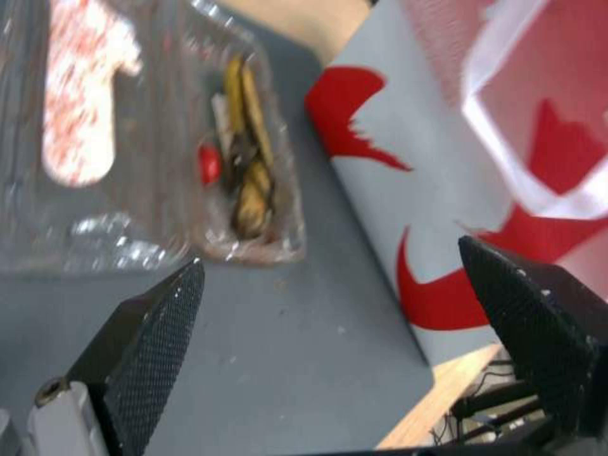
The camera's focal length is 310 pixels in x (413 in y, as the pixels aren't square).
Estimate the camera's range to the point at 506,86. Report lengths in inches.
9.4 in
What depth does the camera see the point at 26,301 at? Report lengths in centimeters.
14.9 cm
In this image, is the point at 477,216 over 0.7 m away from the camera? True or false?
false
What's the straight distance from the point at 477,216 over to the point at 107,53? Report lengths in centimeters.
30.9 cm
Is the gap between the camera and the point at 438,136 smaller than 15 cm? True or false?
false
